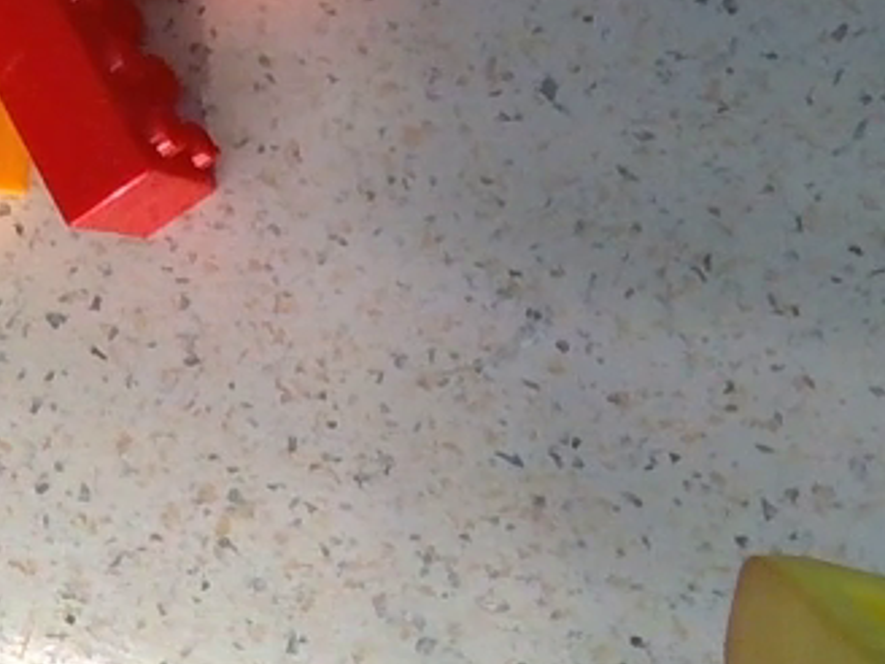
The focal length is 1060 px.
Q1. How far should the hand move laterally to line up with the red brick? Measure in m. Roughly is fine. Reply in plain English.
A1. 0.05 metres left, more or less.

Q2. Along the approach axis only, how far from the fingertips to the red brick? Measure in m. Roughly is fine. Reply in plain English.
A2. 0.11 metres forward.

